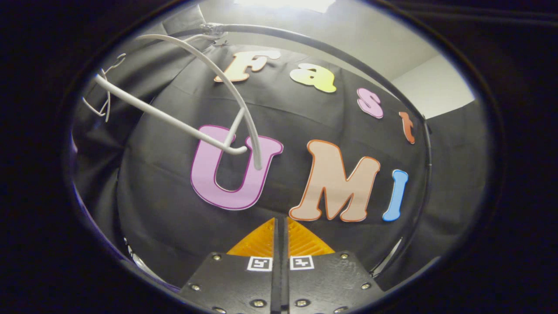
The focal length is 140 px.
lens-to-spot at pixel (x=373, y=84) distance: 0.661 m.
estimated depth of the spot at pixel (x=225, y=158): 0.413 m.
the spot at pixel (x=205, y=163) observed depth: 0.396 m.
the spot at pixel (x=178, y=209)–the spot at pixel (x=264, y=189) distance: 0.295 m.
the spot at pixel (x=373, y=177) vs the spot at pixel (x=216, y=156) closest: The spot at pixel (x=216, y=156).
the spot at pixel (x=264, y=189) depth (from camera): 0.406 m.
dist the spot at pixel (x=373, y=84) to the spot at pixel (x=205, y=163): 1.103 m.
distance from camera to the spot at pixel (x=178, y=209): 0.334 m.
